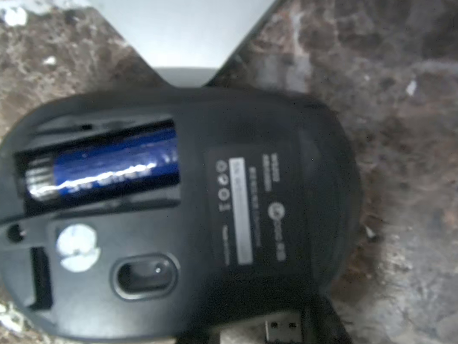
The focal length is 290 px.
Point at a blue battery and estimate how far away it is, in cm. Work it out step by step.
Position in the image: (130, 162)
Edges: (25, 183), (177, 154)
Apparent span = sqrt((177 - 25)**2 + (183 - 154)**2) = 155 px
Real span ~ 3.8 cm
Depth = focal length * real span / apparent span = 290 * 3.8 / 155 = 7.1 cm
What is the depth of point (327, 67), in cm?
8.3
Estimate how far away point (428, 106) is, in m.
0.081
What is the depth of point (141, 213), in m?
0.067
